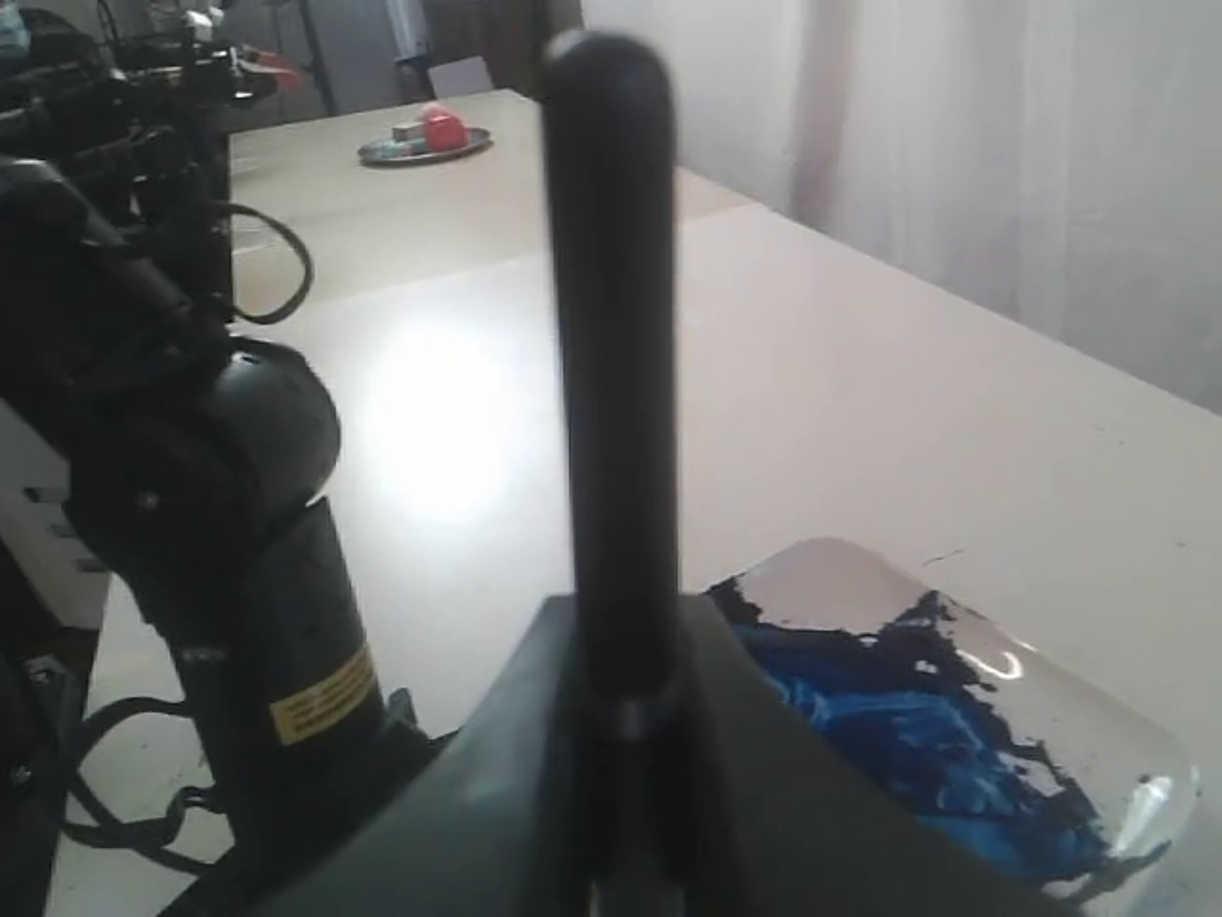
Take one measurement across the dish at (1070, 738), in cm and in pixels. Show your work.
Actual size: about 24.8 cm
Opposite edges: (730, 578), (1163, 851)
Size in pixels = sqrt((1163 - 730)^2 + (851 - 578)^2) = 512 px
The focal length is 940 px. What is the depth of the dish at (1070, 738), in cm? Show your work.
Distance from the camera = focal length * actual size / size in pixels = 940 * 24.8 / 512 = 45.5 cm
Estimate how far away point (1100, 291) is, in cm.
86.4
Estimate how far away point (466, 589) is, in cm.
59.4
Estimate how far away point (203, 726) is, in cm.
30.3
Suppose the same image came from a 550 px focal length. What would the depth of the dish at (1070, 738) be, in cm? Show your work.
Distance from the camera = focal length * actual size / size in pixels = 550 * 24.8 / 512 = 26.6 cm
